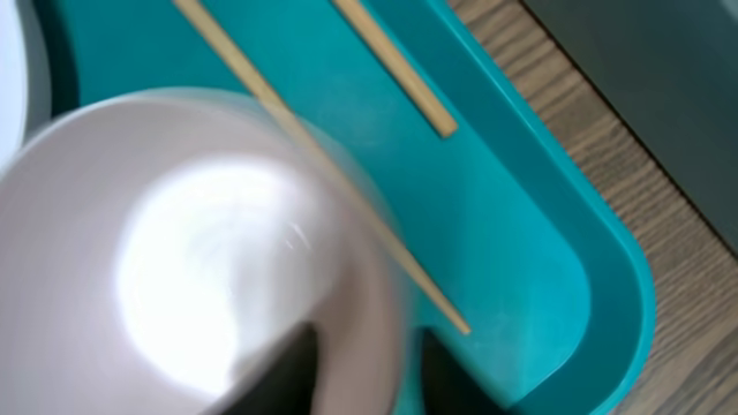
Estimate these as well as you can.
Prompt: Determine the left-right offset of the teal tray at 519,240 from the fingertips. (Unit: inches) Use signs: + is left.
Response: -2.3

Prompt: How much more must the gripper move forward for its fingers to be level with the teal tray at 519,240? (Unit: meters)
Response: 0.054

